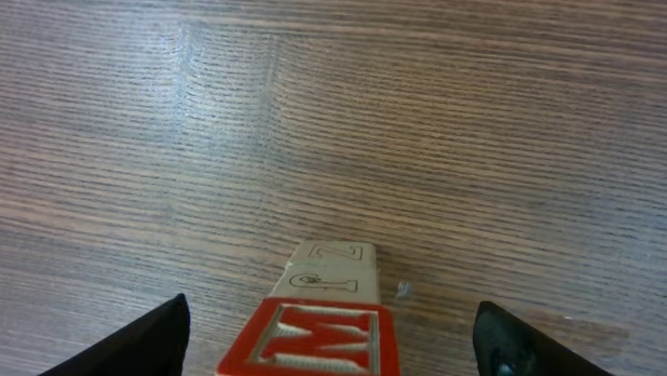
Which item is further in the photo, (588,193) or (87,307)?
(87,307)

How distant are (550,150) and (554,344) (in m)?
0.088

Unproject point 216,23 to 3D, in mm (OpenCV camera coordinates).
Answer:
(-47, -66, 140)

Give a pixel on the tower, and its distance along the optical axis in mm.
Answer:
[326,279], 101 mm

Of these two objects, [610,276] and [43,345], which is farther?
[43,345]

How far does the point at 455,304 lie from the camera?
14.3cm

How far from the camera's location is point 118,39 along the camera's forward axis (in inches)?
5.69

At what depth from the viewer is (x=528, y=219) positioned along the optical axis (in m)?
0.136

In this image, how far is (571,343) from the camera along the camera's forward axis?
5.53 inches

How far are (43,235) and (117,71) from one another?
3.28 inches

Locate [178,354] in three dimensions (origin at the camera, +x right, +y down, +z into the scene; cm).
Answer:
(-4.0, 4.3, 8.9)

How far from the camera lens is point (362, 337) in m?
0.067

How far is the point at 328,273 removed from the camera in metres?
0.105

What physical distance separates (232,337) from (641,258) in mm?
170

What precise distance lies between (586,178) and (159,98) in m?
0.173

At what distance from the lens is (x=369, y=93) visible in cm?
13.7

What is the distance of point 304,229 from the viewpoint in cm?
14.6
